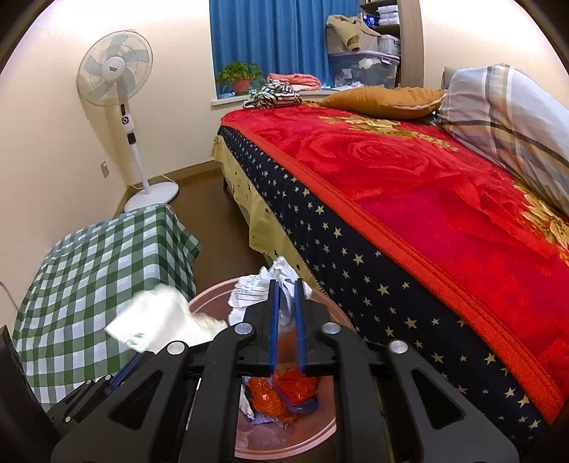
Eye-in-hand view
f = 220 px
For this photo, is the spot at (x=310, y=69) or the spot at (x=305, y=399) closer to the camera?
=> spot at (x=305, y=399)
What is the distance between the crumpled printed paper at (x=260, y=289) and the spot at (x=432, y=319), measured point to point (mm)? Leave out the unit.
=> 135
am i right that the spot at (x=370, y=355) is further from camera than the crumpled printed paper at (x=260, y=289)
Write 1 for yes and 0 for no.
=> 0
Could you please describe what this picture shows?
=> A robot gripper with blue fingers reaches over a round basin of crumpled items in a bedroom, with a red-covered bed on the right and a green checked cloth and a standing fan on the left.
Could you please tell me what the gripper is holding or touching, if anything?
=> The gripper seems to be at a crumpled white and grey patterned item, though it isn't clear whether it is gripping it.
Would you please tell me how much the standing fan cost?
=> I can't tell from the photo.
